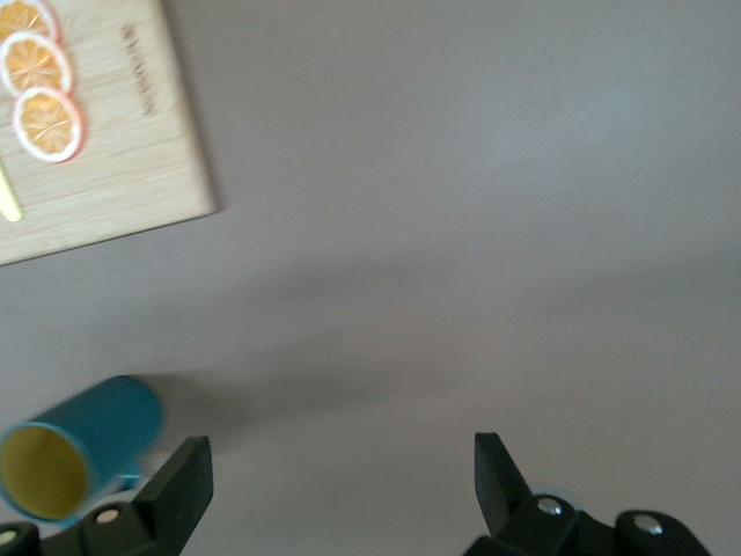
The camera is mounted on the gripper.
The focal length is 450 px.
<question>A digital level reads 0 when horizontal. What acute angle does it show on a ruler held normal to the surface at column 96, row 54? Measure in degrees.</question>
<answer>88</answer>
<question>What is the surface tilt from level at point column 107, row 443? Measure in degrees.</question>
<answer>84</answer>
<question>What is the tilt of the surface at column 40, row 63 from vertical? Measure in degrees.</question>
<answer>82</answer>
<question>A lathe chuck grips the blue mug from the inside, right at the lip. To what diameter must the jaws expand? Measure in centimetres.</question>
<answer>8</answer>
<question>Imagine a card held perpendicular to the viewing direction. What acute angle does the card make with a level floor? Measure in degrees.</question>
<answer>11</answer>
